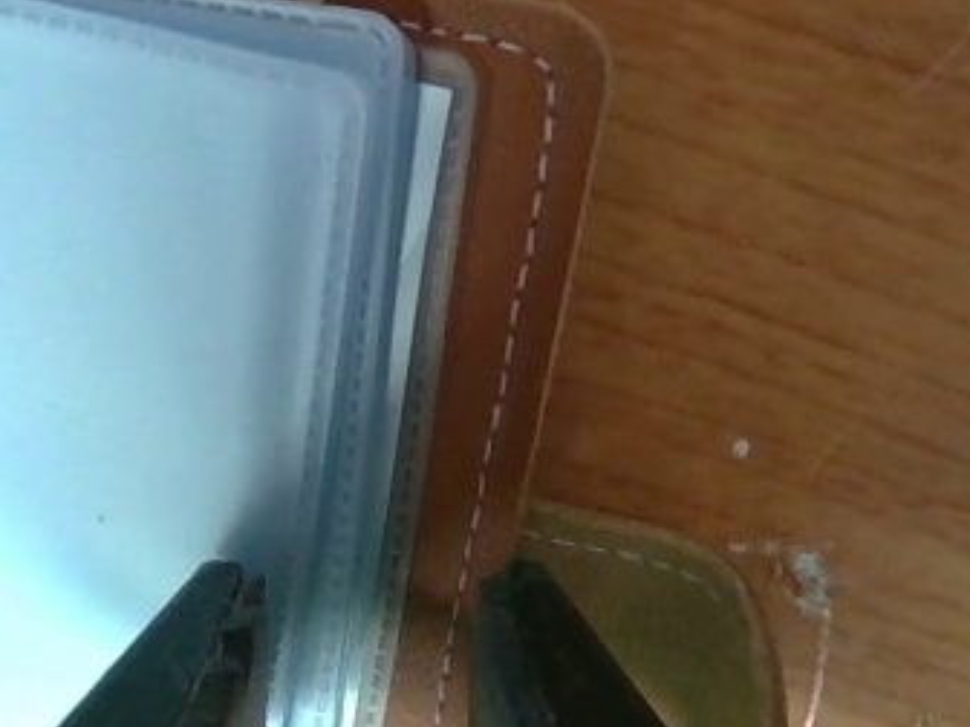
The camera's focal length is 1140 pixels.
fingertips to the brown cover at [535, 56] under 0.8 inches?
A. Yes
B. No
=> B
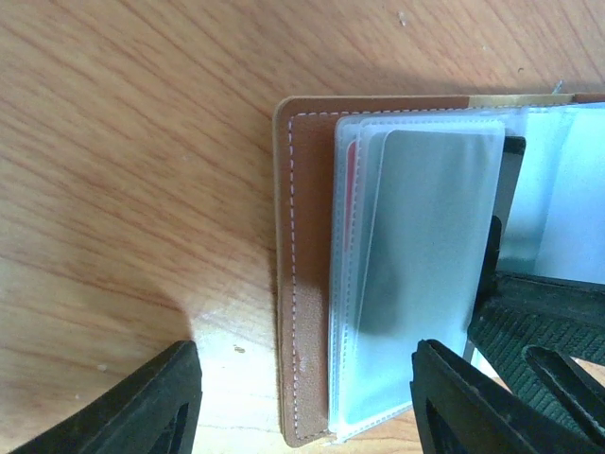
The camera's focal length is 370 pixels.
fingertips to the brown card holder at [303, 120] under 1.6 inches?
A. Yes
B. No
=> B
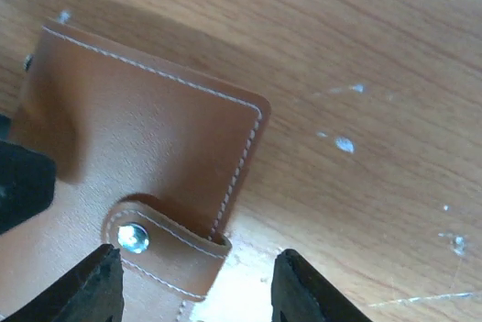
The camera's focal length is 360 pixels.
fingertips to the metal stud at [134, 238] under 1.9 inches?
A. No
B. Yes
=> B
